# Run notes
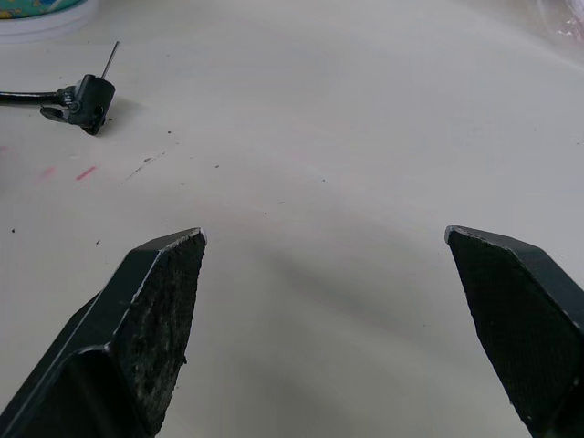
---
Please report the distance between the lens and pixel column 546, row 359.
About 2.5 in.
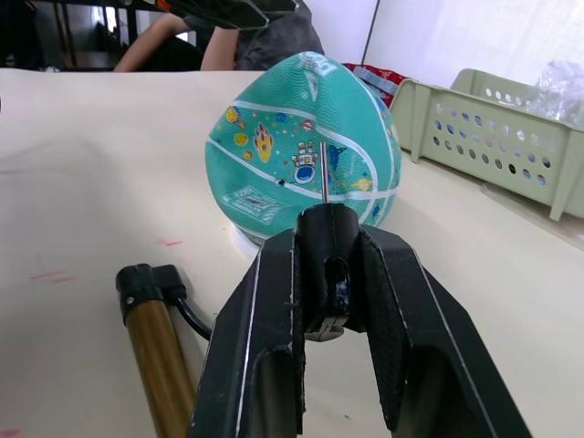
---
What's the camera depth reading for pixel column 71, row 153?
About 16.7 in.
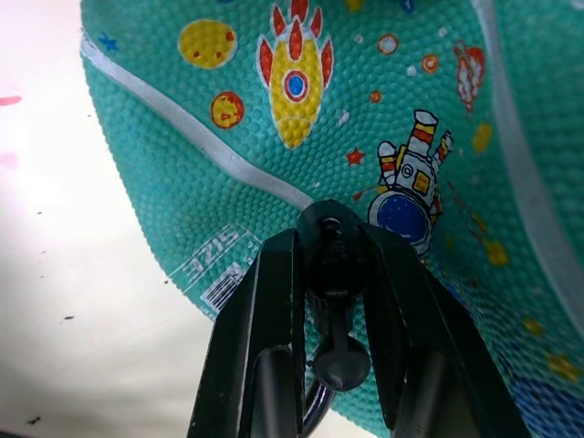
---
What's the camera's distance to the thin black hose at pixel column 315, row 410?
About 3.6 in.
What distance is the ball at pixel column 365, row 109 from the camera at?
About 3.8 in.
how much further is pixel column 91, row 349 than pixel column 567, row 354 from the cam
About 3.2 in.
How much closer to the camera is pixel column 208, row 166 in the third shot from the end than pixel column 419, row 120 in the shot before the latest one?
12.5 in.
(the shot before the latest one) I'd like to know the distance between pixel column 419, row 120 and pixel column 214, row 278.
About 15.0 in.
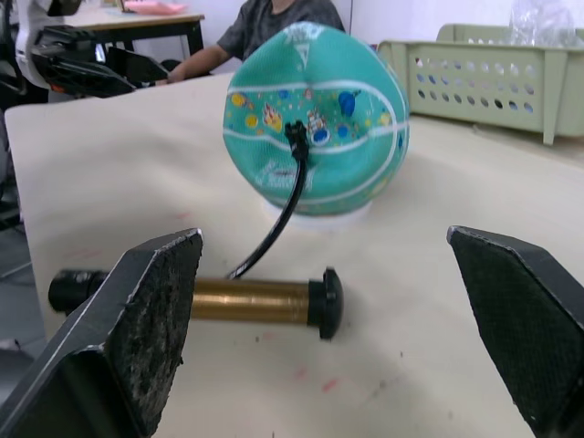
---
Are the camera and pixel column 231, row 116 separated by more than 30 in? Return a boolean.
False
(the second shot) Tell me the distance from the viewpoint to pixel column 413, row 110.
About 20.7 in.
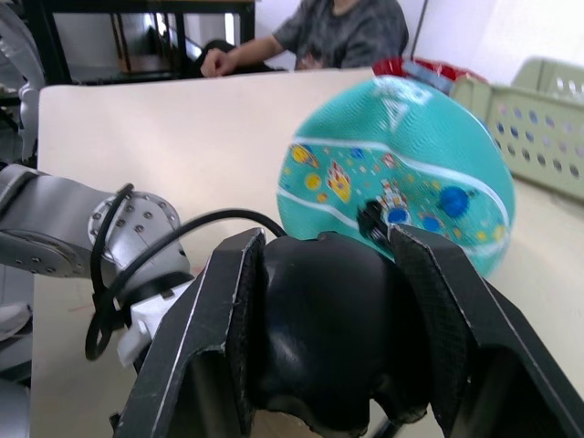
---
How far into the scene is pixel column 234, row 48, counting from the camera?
About 47.2 in.
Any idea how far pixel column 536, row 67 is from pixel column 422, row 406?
About 28.2 in.
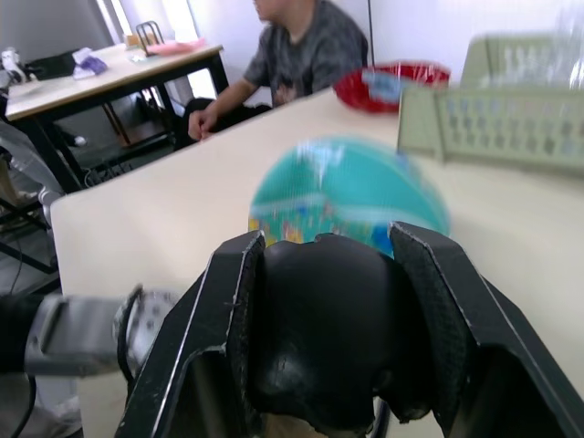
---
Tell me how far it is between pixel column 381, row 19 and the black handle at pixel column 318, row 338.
About 38.9 in.
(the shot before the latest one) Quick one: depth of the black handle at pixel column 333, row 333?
About 2.7 in.
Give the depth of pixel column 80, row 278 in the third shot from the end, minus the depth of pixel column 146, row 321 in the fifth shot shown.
1.8 in.
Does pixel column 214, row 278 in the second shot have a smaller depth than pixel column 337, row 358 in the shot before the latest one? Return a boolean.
False
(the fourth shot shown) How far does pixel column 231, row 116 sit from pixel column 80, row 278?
About 7.7 in.
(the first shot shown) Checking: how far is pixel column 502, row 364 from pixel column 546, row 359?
About 0.6 in.
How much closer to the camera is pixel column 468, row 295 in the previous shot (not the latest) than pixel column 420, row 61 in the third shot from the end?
17.9 in.
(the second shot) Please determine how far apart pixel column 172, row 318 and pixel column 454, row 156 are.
About 17.2 in.
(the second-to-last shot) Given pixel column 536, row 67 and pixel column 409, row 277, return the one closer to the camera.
Pixel column 409, row 277.
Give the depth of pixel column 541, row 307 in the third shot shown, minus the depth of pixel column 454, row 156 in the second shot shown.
-17.5 in.
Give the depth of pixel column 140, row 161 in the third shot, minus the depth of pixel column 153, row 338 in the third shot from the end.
0.9 in.
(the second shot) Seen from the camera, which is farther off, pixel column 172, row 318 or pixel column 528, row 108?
Pixel column 528, row 108.
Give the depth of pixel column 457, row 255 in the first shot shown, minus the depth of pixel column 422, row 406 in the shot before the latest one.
1.1 in.
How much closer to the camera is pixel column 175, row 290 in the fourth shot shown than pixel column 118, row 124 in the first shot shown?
5.5 in.
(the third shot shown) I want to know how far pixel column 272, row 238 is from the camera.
About 3.5 in.
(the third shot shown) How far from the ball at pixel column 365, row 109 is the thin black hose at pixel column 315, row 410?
About 3.2 in.
